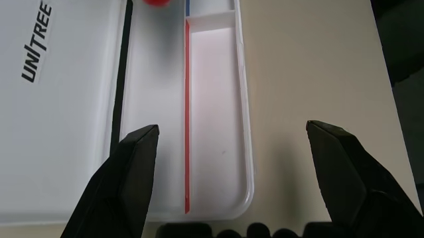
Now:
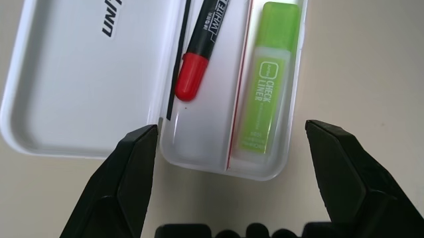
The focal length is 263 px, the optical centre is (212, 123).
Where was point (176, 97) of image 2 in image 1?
hidden
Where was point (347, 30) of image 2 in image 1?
[285, 49]
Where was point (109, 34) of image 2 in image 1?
[31, 80]
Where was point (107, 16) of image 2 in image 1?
[27, 61]
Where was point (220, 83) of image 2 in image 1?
[167, 120]
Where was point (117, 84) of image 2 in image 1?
[44, 133]
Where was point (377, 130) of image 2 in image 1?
hidden
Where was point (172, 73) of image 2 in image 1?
[112, 117]
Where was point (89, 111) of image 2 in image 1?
[5, 166]
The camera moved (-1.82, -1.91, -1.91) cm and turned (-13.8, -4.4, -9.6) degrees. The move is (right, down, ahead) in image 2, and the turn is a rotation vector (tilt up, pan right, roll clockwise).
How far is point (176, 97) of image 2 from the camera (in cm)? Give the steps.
In image 1: hidden, so can't triangulate
Depth by eye ~ 19.1 cm
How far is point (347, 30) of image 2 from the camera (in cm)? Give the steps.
In image 1: (285, 49)
Lens distortion: small
Without the rotation = (285, 49) rotated by (13.8, 4.4, 9.6) degrees = (335, -11)
Parallax in y = -11 - 30 = -41 px
Pixels from centre = -11 - 123 = -134 px
Depth = (focal length * move down - pixels from centre * move ahead) / parallax = (263 * (-1.91) - (-134) * (-1.91)) / (-41) = (-502.33 - 255.94) / (-41) = -758.27 / (-41) = 18.5 cm
